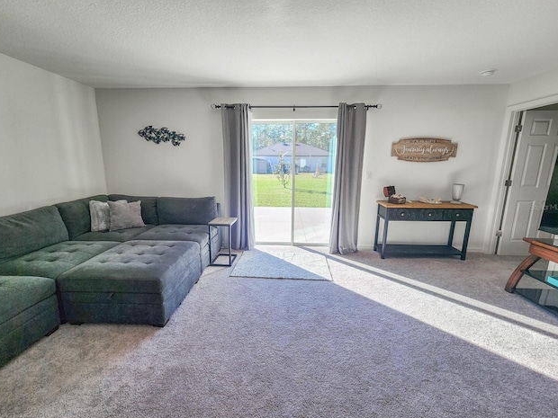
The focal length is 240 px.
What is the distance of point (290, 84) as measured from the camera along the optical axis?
132 inches

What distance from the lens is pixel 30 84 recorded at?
2.60 meters

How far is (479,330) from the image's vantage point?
2.04 metres

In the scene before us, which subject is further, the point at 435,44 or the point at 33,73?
the point at 33,73

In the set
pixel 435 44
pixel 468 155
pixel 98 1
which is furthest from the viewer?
pixel 468 155

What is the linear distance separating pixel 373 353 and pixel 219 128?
132 inches

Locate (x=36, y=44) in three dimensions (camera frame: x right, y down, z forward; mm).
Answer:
(-2215, -1505, 2124)

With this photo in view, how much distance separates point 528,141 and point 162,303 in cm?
495

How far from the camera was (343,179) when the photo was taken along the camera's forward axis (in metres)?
3.48

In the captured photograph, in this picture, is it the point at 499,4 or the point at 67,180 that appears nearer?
the point at 499,4

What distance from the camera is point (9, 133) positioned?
240 cm

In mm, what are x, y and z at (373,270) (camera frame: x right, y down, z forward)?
(1227, 797, 3125)

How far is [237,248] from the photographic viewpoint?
374cm

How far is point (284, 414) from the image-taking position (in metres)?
1.36

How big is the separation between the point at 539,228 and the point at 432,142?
158 centimetres

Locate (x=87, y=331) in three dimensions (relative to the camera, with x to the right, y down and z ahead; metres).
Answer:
(-1.59, 1.02, 1.97)

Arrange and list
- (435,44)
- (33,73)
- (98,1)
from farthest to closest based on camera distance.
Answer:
(33,73), (435,44), (98,1)

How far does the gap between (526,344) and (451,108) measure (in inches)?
116

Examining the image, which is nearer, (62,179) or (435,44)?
(435,44)

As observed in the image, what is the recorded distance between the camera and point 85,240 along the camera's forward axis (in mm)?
2756

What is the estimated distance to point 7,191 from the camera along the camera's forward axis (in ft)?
7.88

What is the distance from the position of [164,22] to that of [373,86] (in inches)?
109

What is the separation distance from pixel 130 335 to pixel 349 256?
111 inches
